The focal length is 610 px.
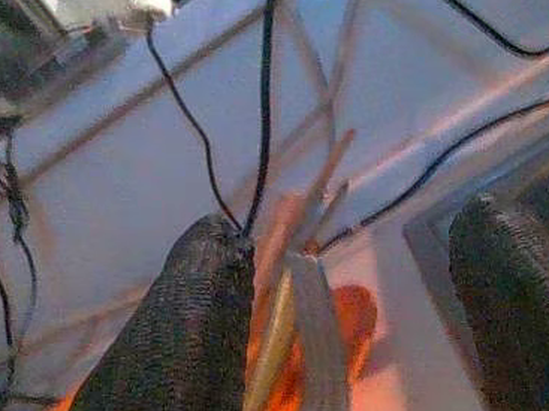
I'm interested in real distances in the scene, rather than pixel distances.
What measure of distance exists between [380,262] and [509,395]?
350 mm

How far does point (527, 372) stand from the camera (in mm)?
74

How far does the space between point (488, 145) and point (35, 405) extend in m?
0.460

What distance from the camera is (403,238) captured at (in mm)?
435

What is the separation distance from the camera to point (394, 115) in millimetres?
498

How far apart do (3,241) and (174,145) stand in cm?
18.0

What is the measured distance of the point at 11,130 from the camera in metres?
0.507

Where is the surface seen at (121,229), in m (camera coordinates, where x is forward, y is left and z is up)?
(0.525, 0.130, -0.021)

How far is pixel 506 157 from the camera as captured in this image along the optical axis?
1.467ft

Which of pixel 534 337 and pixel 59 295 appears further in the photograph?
pixel 59 295

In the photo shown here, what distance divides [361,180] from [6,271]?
32.6 cm

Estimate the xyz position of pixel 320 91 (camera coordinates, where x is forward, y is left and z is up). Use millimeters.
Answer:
(486, -38, 91)

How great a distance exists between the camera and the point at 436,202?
1.484 ft

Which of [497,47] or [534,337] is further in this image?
[497,47]

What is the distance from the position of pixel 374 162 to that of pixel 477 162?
86 millimetres

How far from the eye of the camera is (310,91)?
48.6 centimetres

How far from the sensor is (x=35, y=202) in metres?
0.541

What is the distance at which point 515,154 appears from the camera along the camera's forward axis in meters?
0.436

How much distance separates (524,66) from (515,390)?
456 mm

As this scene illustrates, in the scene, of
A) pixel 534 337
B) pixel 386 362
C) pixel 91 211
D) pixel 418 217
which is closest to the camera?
pixel 534 337

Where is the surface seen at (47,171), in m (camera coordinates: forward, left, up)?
(0.532, 0.196, 0.029)

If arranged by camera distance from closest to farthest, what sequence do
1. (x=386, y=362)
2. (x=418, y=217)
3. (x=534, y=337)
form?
(x=534, y=337) < (x=386, y=362) < (x=418, y=217)
